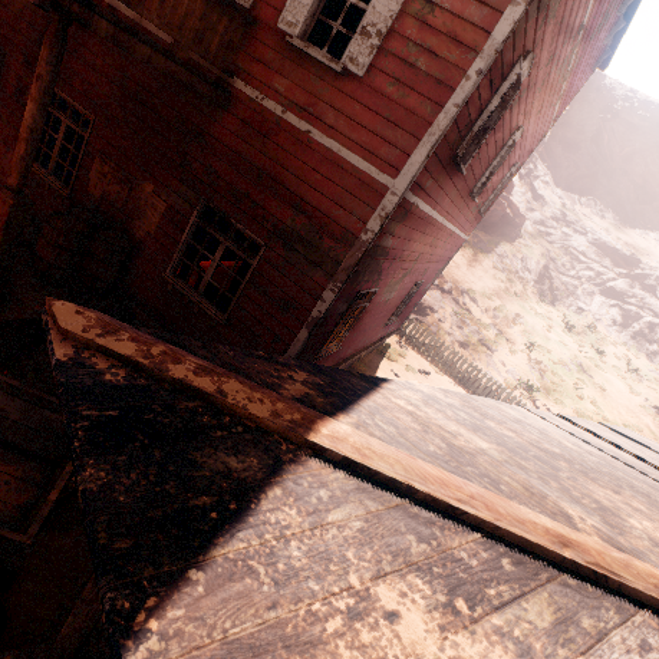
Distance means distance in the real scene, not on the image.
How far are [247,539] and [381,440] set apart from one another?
102cm

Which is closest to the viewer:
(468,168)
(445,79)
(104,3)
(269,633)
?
(269,633)

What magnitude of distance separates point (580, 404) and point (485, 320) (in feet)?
20.7

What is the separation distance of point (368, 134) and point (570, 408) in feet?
67.6

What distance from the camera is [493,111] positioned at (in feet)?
27.1

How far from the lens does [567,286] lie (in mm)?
37429

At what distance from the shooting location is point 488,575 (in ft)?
5.56

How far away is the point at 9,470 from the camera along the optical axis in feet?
13.4

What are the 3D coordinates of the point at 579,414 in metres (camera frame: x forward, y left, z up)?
(22.58, -11.53, -4.11)

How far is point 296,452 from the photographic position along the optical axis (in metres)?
1.84

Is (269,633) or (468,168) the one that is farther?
(468,168)

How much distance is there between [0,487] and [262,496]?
3798 millimetres

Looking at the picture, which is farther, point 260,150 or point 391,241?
point 391,241

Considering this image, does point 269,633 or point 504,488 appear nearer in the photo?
point 269,633

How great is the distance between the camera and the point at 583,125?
5453 centimetres

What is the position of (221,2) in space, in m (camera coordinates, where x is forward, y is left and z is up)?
(6.20, 1.41, 4.12)

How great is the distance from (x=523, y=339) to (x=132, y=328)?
27.4 meters

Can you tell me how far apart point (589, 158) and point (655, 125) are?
9.36 metres

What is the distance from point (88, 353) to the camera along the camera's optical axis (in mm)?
1845

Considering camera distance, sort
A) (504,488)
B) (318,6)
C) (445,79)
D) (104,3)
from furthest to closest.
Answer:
(104,3), (318,6), (445,79), (504,488)

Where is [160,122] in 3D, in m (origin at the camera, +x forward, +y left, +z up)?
(7.64, 2.80, 3.33)

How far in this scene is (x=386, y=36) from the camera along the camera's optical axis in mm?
6399

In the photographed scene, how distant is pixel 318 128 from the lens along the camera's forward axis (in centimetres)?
681
